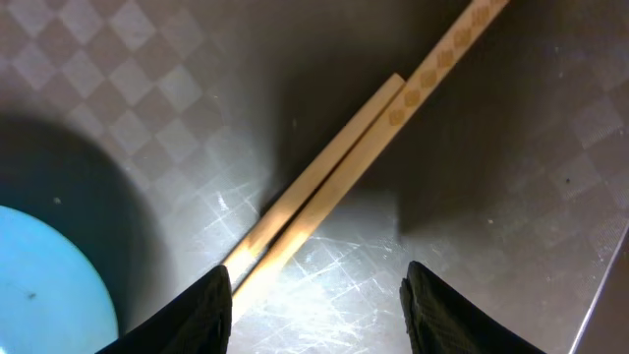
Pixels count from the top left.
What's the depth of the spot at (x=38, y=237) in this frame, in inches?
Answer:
4.8 in
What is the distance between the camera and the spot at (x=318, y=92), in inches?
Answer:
4.1 in
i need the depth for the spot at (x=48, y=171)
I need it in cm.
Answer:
11.9 cm
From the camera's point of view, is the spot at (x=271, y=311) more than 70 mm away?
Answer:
Yep
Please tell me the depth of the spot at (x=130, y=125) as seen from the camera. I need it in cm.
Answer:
11.3 cm
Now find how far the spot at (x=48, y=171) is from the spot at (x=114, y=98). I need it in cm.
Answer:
4.0 cm
